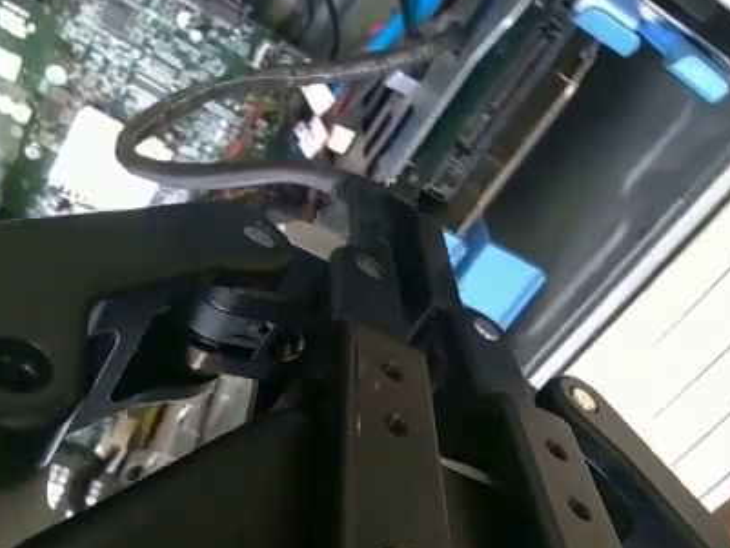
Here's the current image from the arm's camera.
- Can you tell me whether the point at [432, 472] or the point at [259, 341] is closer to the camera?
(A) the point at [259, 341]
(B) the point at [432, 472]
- B
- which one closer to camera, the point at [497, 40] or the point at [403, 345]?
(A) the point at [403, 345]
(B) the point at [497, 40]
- A
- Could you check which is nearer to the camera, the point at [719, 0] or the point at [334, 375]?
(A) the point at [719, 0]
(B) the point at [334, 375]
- B
